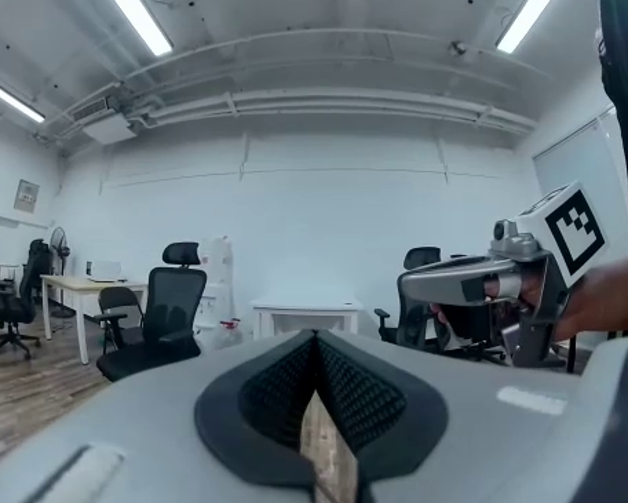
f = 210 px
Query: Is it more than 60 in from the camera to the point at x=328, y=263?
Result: Yes
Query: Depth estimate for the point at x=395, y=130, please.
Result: 222.5 cm
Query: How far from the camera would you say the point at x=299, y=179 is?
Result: 221.6 cm
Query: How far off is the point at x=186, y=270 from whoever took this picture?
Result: 139.3 cm
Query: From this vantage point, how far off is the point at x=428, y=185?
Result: 214.1 cm
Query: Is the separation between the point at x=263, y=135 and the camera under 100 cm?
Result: No
